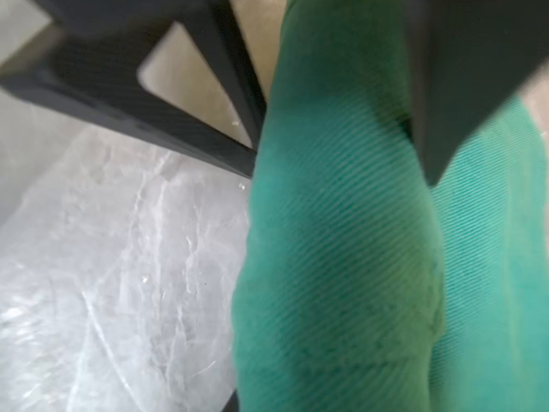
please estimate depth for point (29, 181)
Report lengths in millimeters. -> 119 mm
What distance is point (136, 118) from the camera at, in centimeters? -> 7.4 cm
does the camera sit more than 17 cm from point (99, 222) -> No
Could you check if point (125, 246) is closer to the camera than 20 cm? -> Yes
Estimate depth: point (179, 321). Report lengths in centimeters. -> 11.6 cm
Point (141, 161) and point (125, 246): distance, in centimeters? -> 3.4 cm
